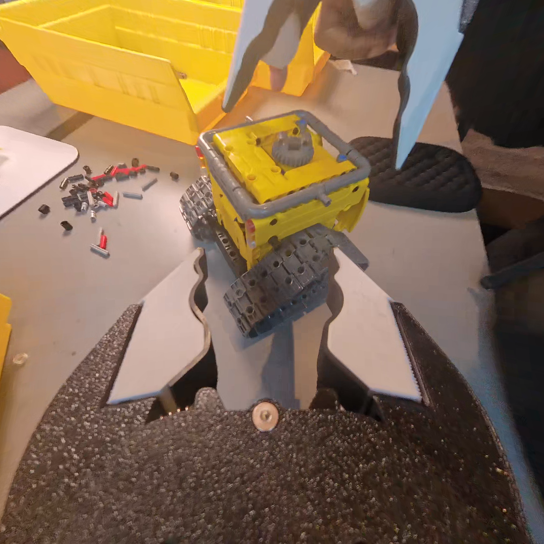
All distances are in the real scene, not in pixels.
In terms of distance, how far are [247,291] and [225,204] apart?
2.61 inches

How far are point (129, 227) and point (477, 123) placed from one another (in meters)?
0.417

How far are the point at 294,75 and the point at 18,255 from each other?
48.1 cm

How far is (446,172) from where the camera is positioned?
306mm

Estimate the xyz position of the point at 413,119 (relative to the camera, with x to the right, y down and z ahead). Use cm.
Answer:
(8.0, -8.6, 12.9)

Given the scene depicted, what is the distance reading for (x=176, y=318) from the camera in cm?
8.3

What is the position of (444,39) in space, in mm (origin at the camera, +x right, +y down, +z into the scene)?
(87, -117, 115)

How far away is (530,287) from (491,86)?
0.200 meters

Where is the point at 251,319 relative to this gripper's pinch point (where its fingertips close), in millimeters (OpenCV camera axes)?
(-15, 50, 16)

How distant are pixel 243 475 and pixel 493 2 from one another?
345 millimetres

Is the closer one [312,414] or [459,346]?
[312,414]

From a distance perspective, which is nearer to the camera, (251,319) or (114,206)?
(251,319)

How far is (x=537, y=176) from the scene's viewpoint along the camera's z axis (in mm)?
1526

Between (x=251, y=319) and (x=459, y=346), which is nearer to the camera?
(x=251, y=319)

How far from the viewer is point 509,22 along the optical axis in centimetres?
18.8

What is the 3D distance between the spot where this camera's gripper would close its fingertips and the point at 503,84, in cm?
28.7

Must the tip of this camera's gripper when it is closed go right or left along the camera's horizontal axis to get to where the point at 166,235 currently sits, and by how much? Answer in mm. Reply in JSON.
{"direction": "left", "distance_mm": 119}

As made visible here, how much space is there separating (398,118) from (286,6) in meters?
0.101

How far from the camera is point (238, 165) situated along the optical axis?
0.142 metres

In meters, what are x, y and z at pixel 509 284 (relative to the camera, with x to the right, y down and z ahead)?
(0.231, 0.012, 0.222)

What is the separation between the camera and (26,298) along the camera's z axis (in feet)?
0.692

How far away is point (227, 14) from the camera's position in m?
0.356

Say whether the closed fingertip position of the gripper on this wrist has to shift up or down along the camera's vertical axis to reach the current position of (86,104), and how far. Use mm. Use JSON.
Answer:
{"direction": "up", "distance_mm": 242}

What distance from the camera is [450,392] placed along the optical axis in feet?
0.201

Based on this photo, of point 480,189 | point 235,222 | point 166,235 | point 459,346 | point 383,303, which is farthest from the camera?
point 480,189

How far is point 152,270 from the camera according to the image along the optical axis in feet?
0.764

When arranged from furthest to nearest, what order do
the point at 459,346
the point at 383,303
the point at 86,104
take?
the point at 86,104 > the point at 459,346 > the point at 383,303
